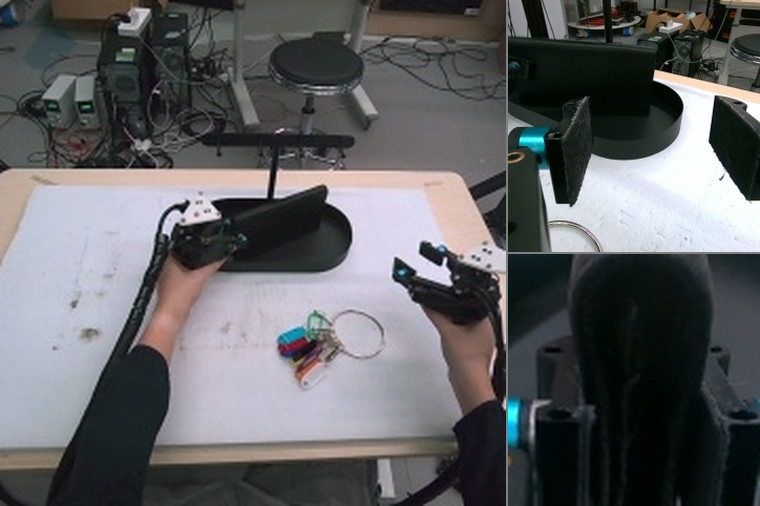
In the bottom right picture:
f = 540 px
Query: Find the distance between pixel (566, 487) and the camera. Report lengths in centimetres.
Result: approximately 8.1 centimetres
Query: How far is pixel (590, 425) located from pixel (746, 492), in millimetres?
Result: approximately 25 millimetres
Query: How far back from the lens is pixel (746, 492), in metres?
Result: approximately 0.080 metres
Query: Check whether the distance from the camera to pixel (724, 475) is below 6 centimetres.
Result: nope
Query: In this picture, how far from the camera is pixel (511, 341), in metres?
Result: approximately 0.228 metres
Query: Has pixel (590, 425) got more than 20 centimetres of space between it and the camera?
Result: nope
